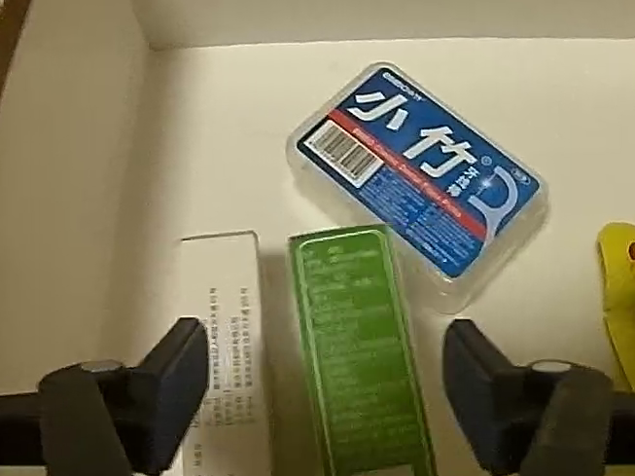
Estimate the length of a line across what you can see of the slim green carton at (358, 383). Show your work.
Physical span ≈ 3.0 cm
Edges: (306, 393), (416, 373)
Span in the image = √((416 − 306)² + (393 − 373)²) = 112 px
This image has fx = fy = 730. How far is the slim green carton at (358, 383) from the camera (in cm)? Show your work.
Depth = focal length × physical span / span in the image = 730 × 3.0 / 112 = 19.6 cm
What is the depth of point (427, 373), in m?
0.24
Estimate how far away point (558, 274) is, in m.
0.26
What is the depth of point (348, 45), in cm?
31.8
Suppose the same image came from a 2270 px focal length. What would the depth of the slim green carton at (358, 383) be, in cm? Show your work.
Depth = focal length × physical span / span in the image = 2270 × 3.0 / 112 = 60.8 cm
